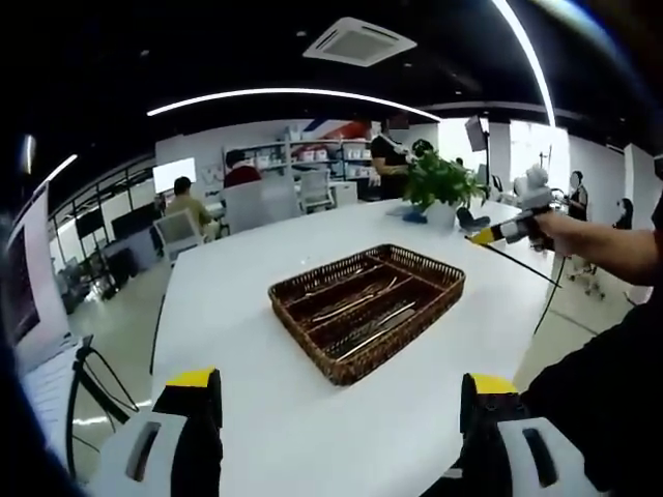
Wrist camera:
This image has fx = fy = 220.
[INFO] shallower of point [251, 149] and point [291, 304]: Point [291, 304].
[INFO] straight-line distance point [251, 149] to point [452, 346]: 189.5 inches.
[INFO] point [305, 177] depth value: 109.7 inches.
